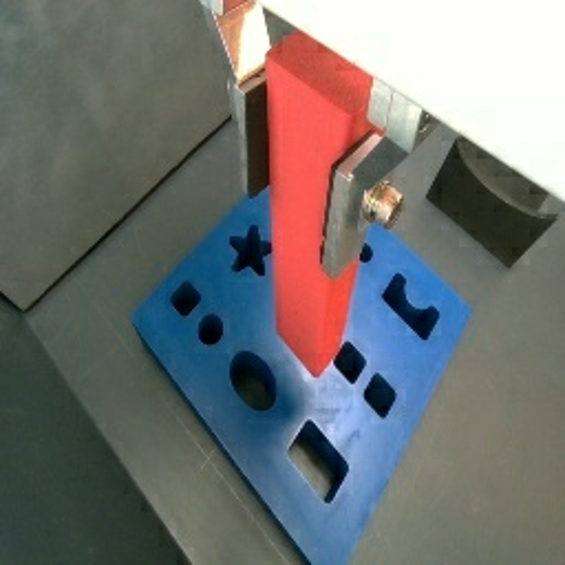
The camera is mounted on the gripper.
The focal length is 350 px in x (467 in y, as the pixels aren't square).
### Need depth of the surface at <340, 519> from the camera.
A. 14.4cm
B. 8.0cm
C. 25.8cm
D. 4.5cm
C

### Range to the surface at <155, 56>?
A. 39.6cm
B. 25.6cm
A

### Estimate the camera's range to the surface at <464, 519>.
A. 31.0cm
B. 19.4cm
A

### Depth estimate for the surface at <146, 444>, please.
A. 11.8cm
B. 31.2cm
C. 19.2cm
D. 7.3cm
B

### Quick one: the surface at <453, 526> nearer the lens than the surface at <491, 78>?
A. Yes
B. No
B

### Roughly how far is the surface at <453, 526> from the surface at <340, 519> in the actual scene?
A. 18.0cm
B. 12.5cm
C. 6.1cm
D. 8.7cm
B

